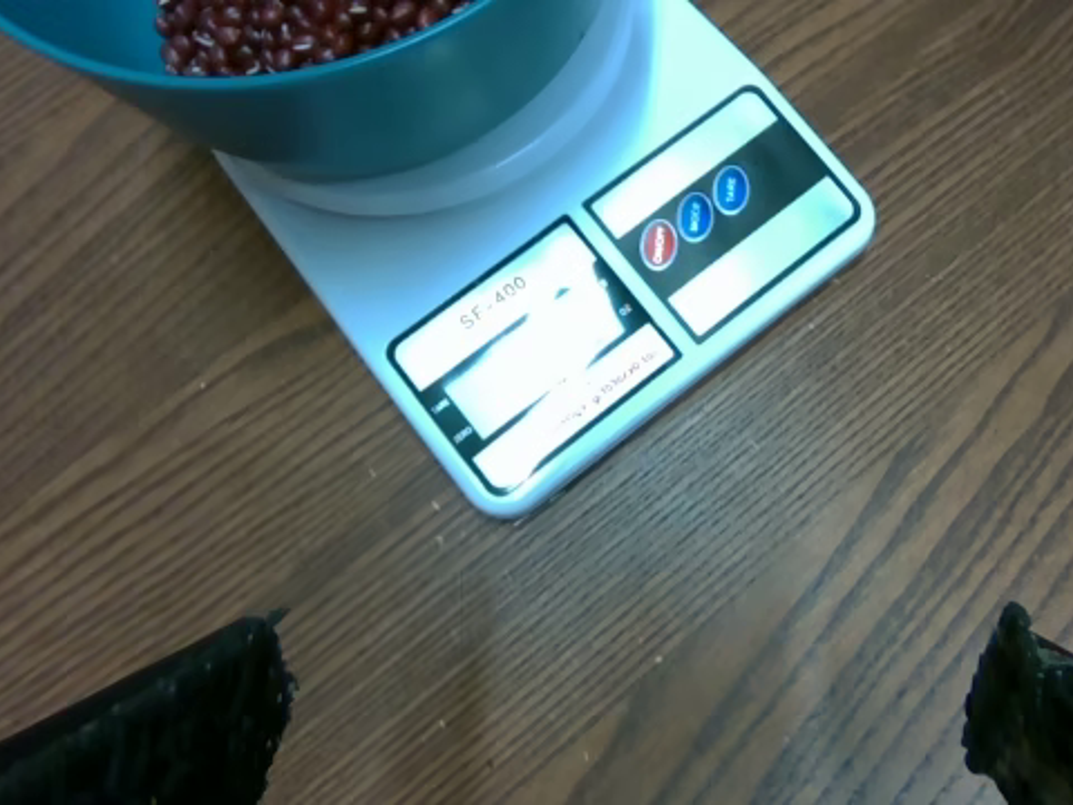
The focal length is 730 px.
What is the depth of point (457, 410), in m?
0.21
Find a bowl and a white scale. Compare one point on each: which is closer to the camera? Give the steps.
Bowl: at (363, 115), depth ≈ 15.9 cm
White scale: at (546, 276), depth ≈ 21.5 cm
Depths: 15.9 < 21.5
Closer: bowl
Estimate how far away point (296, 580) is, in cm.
21.4
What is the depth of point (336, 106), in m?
0.15
